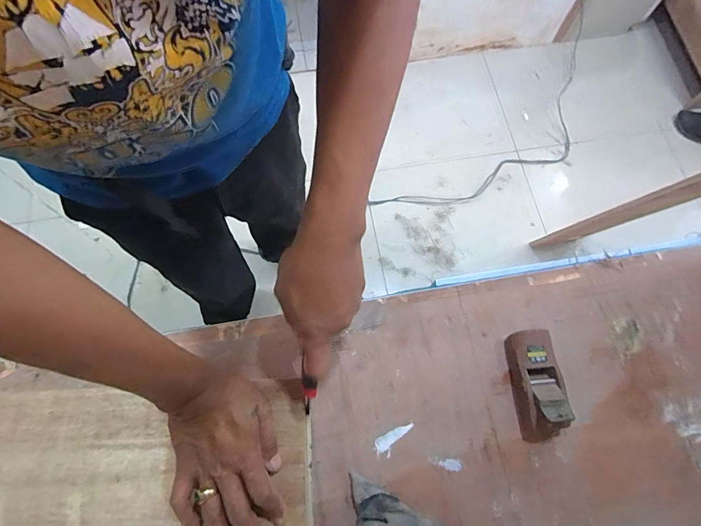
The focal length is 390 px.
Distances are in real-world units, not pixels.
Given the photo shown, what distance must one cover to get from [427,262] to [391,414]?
96.9 centimetres

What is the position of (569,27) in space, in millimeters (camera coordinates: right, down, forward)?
(891, -957, 1589)

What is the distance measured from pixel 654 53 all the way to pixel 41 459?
249.1 cm

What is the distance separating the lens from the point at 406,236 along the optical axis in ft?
4.658

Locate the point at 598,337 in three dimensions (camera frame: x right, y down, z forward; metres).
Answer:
(0.302, 0.091, 0.477)

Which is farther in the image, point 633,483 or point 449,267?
point 449,267

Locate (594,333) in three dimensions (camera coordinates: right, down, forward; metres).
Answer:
(0.299, 0.087, 0.478)

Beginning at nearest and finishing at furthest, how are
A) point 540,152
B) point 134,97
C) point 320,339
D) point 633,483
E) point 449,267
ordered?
point 134,97 < point 320,339 < point 633,483 < point 449,267 < point 540,152

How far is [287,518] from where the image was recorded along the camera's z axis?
1.310 feet

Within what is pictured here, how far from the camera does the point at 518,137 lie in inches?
61.48

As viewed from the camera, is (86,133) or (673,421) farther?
(673,421)

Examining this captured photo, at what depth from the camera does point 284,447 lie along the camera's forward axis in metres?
0.420

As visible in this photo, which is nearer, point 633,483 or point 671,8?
point 633,483

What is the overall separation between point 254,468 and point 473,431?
0.241 metres

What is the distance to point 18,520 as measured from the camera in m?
0.399

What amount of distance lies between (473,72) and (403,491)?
173.9 cm

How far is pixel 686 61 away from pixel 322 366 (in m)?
2.158

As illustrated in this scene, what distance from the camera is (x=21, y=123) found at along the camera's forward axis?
0.692ft

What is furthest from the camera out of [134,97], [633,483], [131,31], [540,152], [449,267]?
[540,152]

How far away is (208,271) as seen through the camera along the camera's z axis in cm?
74.4

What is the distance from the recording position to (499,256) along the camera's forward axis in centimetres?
139.2

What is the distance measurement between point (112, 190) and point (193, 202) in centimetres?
11.6

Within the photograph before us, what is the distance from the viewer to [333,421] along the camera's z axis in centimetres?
44.9
